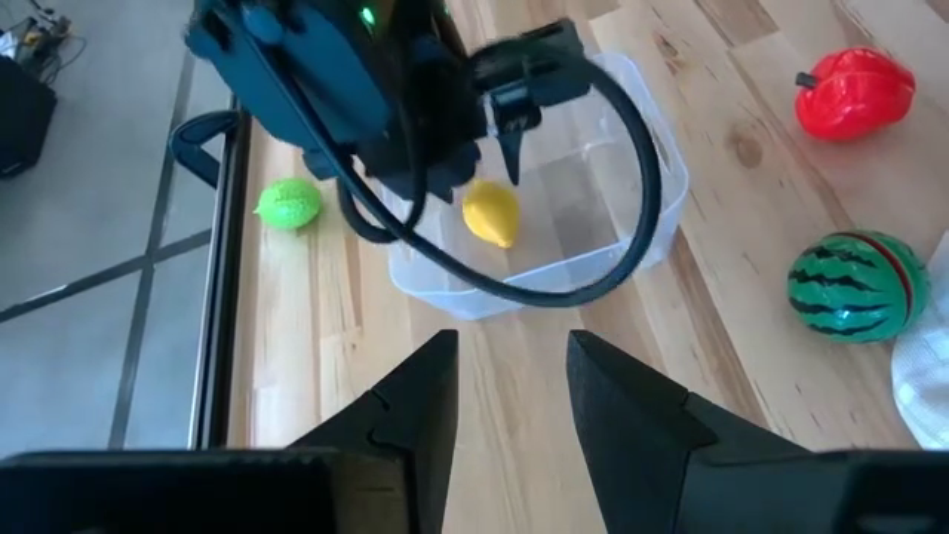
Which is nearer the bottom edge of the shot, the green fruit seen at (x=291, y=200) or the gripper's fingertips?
The gripper's fingertips are nearer the bottom of the shot than the green fruit seen at (x=291, y=200).
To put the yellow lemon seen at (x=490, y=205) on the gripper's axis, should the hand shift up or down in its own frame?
It's down in the gripper's frame.
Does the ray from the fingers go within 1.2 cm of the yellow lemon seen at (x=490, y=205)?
No.
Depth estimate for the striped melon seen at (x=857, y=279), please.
About 24.8 cm.
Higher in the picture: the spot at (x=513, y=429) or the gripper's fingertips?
The gripper's fingertips are higher in the picture.
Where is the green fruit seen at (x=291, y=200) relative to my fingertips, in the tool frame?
Shift 18.8 cm to the left, 3.6 cm down and 34.9 cm forward.
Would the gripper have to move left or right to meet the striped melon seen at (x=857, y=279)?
Right, that's it.
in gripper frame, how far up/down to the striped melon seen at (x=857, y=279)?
It's 3.3 cm down in the gripper's frame.
